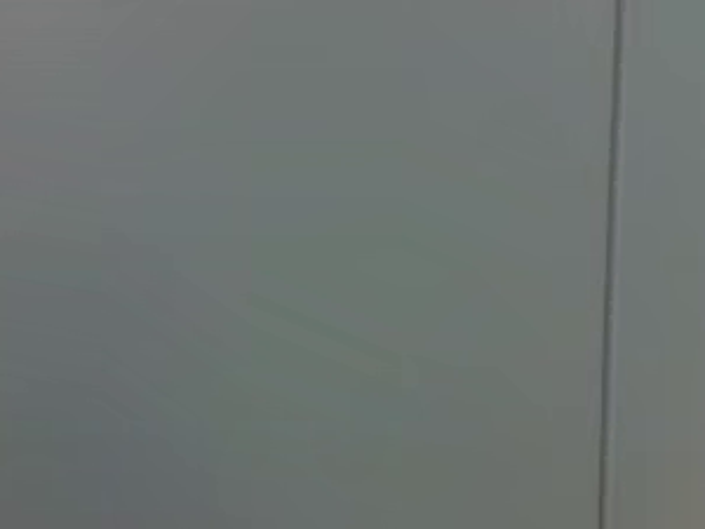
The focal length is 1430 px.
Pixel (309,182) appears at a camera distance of 39.2 cm.
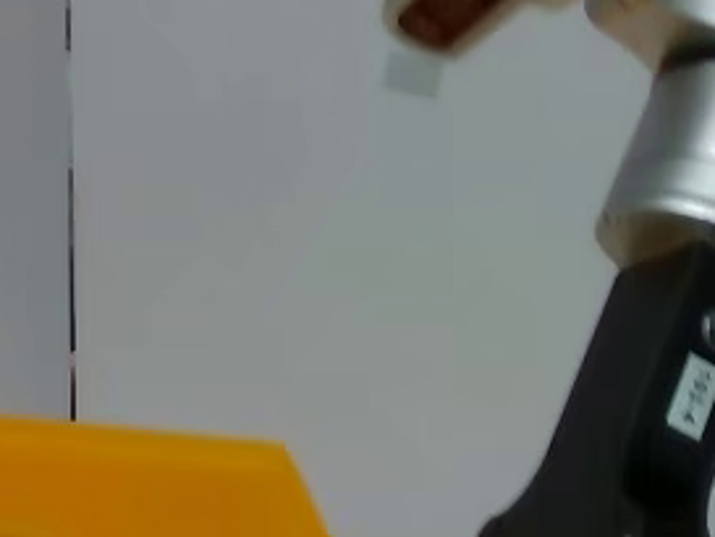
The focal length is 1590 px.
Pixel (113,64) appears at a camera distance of 89.7 cm.
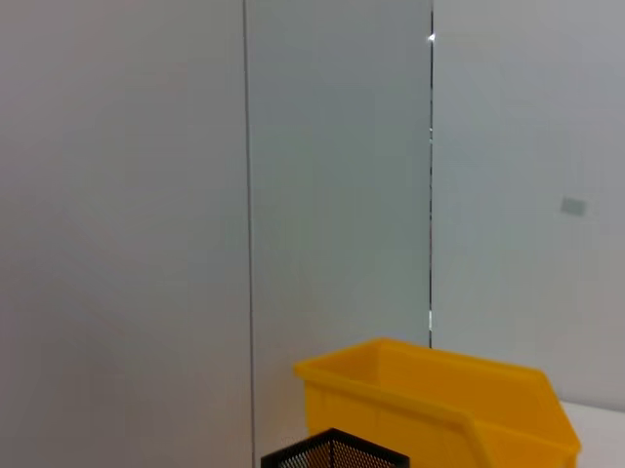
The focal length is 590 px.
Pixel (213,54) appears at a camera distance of 54.1 cm.
